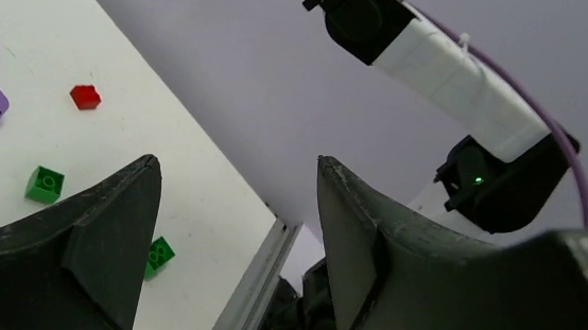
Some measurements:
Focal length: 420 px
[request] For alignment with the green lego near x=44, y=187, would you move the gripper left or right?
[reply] left
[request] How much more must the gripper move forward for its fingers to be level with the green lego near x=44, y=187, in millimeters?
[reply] 152
